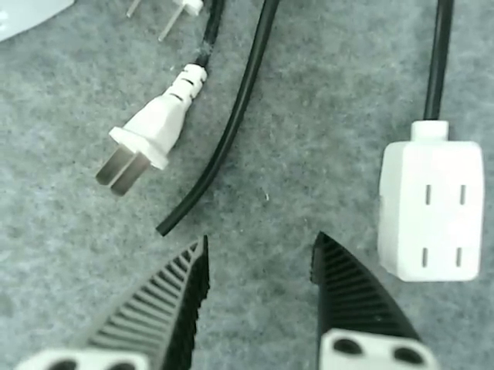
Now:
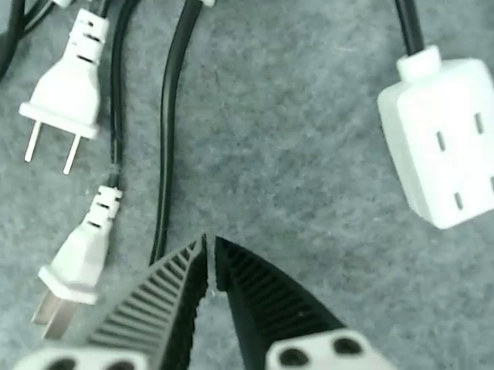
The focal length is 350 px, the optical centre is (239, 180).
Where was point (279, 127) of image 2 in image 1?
[364, 50]
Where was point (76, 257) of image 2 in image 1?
[156, 121]
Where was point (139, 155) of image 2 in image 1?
[229, 45]
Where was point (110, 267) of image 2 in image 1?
[175, 149]
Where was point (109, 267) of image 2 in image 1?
[174, 149]
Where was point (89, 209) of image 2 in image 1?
[171, 84]
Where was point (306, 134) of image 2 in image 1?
[388, 63]
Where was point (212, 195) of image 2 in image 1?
[288, 101]
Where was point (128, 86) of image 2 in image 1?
out of view
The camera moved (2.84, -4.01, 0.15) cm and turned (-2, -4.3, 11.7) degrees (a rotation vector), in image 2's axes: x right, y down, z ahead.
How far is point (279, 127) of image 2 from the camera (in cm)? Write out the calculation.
In image 1: (364, 50)
Lens distortion: small
With the camera's turn undone = (364, 50) rotated by (2, 4.3, -11.7) degrees = (365, 6)
Parallax in y = 6 - 127 = -121 px
Pixels from centre = 6 - 180 = -174 px
Depth = (focal length × move down - pixels from centre × move ahead) / parallax = (350 × (-4.01) - (-174) × 0.15) / (-121) = (-1403.5 - (-26.1)) / (-121) = -1377.4 / (-121) = 11.4 cm
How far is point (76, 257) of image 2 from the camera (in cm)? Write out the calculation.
In image 1: (156, 121)
Lens distortion: small
With the camera's turn undone = (156, 121) rotated by (2, 4.3, -11.7) degrees = (171, 125)
Parallax in y = 125 - 257 = -132 px
Pixels from centre = 125 - 180 = -55 px
Depth = (focal length × move down - pixels from centre × move ahead) / parallax = (350 × (-4.01) - (-55) × 0.15) / (-132) = (-1403.5 - (-8.25)) / (-132) = -1395.25 / (-132) = 10.6 cm
